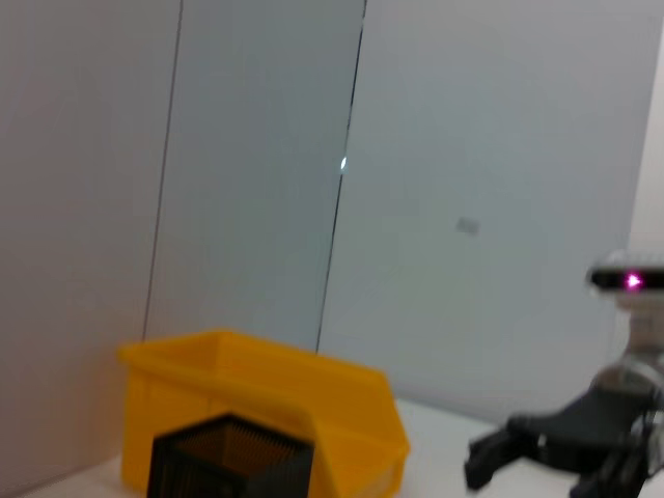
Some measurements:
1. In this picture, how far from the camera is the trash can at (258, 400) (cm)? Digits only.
46.4
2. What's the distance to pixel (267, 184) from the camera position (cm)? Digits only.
76.8
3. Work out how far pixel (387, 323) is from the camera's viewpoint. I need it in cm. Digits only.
94.4
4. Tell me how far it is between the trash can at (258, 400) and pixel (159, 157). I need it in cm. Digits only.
25.4
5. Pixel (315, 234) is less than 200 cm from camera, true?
yep
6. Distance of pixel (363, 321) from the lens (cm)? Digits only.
95.8
